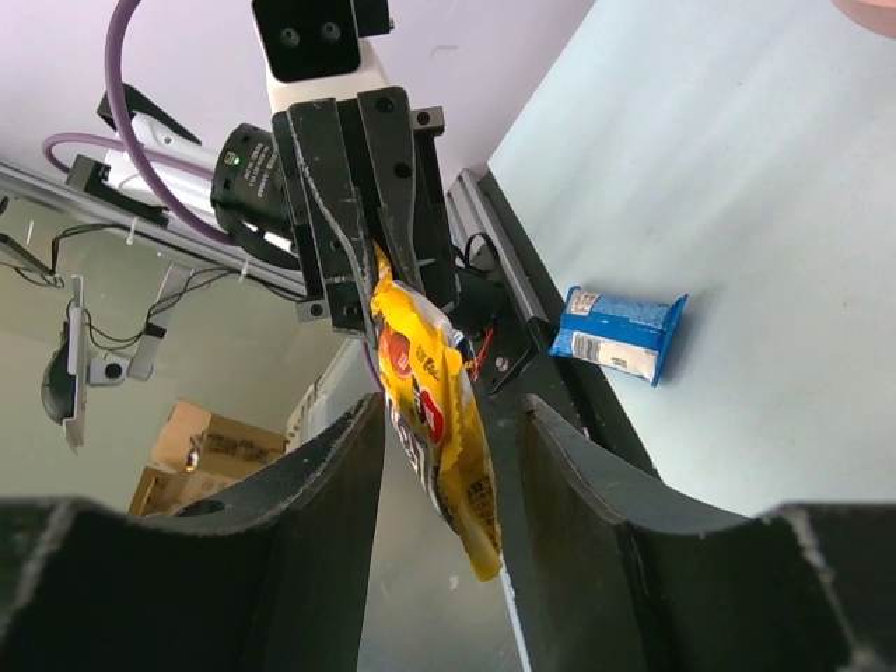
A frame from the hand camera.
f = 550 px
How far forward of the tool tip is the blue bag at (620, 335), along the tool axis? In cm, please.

Around 17.0 cm to go.

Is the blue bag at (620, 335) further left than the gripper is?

no

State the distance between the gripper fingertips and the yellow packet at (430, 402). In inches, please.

roughly 0.7 in

